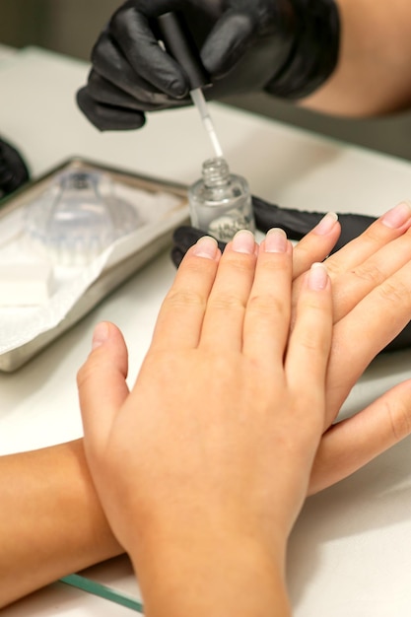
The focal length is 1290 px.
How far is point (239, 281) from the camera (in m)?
0.489
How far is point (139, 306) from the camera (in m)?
0.601
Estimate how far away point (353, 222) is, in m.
0.543
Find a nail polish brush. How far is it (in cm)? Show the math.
Location: (190, 66)
Endpoints: (169, 13), (222, 156)
Size in pixels = √((222 - 169)² + (156 - 13)²) = 153 px
Real size ≈ 6.9 cm
Distance = focal length · real size / size in pixels = 1290 · 6.9 / 153 = 58.2 cm
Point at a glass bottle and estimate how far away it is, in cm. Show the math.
Location: (221, 201)
Endpoints: (208, 159), (231, 239)
Size in pixels = √((231 - 208)² + (239 - 159)²) = 83 px
Real size ≈ 3.7 cm
Distance = focal length · real size / size in pixels = 1290 · 3.7 / 83 = 57.5 cm
